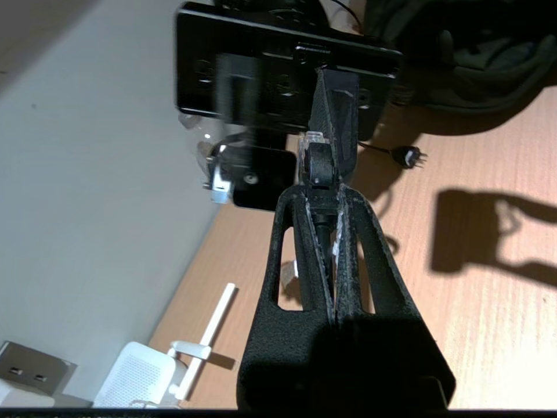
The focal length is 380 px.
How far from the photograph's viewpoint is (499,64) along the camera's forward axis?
441 mm

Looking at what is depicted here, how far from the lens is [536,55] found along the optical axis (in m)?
0.455

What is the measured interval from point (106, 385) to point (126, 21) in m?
0.565

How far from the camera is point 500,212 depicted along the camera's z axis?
0.450 meters

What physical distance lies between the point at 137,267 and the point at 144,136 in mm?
214

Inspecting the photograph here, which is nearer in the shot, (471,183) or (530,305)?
(530,305)

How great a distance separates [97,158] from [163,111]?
0.146 meters

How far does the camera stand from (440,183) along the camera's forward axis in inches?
20.36

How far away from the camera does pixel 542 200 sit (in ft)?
1.417

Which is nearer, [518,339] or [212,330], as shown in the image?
[518,339]

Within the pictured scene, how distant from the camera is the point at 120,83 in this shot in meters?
0.597

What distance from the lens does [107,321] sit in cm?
58.0

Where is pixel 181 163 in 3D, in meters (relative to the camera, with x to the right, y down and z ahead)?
(-0.173, -0.082, 0.683)

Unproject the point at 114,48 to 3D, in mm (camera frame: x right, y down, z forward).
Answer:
(-253, -247, 589)

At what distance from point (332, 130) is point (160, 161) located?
561 millimetres

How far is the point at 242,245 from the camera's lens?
2.124 feet

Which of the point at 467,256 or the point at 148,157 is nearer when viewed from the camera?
the point at 467,256
